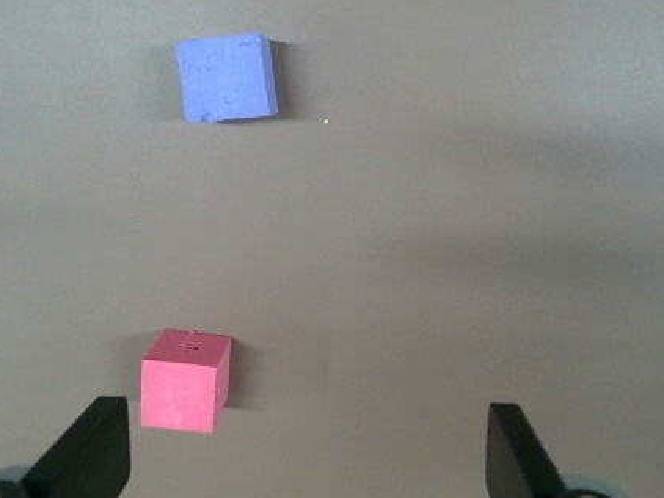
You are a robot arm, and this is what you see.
Reading the picture upward from its lower edge, which comes last, the red-pink cube at (187, 365) or the purple-blue cube at (228, 82)?
Answer:
the purple-blue cube
To drag a selection box from the center of the purple-blue cube at (228, 82) to the center of the red-pink cube at (187, 365) in top-origin pixel coordinates, would the y displacement be positive or negative?
Answer:
positive
If a vertical line through the gripper splits the frame and I delete the piece holding the red-pink cube at (187, 365), is it the left or right piece that gets deleted?
Answer:
left
Laying a cloth over one half of the frame, right or left, which half leaves the red-pink cube at (187, 365) uncovered?
Answer:
right
